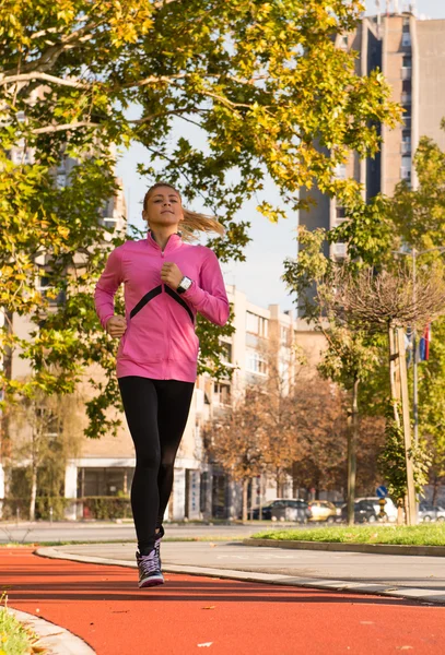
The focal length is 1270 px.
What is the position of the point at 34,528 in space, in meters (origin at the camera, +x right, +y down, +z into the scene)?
(-6.72, 7.21, 45.53)

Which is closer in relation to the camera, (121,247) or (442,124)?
(121,247)

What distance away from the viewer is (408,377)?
1859 inches

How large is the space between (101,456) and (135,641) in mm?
68769

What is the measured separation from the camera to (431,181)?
45.1 metres

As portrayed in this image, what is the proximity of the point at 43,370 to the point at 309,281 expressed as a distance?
14405 mm

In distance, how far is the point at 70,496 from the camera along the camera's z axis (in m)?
71.4

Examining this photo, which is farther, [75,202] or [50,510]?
[50,510]

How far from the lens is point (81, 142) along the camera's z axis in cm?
2147

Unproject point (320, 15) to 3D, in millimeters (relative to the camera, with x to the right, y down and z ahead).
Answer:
(1637, -5191, 21188)

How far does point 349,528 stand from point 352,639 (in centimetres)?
1777

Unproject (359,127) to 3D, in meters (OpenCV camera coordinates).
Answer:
(2.36, -3.46, 22.00)

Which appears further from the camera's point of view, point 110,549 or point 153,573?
point 110,549

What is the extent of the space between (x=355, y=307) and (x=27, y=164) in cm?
765

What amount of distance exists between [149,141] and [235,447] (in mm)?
48915

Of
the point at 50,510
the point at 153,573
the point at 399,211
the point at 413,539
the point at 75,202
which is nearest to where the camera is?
the point at 153,573

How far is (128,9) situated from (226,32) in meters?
2.52

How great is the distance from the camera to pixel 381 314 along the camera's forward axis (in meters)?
24.6

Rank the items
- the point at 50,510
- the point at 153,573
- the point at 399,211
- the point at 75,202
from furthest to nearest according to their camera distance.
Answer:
the point at 50,510 → the point at 399,211 → the point at 75,202 → the point at 153,573

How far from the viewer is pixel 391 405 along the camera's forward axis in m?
25.4

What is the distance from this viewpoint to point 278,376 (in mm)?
76125

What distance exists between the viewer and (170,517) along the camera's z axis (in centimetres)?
7525

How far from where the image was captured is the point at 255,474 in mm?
72000
